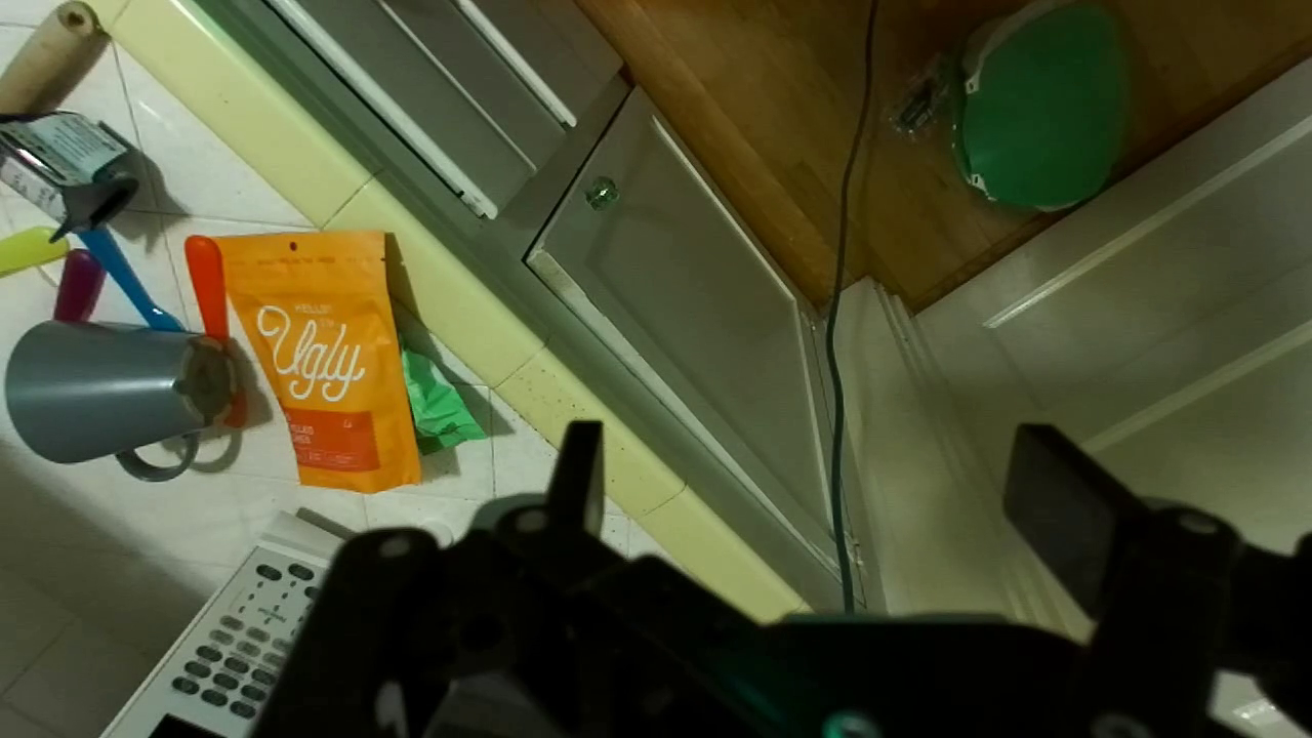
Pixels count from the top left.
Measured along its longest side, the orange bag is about 7 inches.
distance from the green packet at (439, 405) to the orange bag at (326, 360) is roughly 3 inches
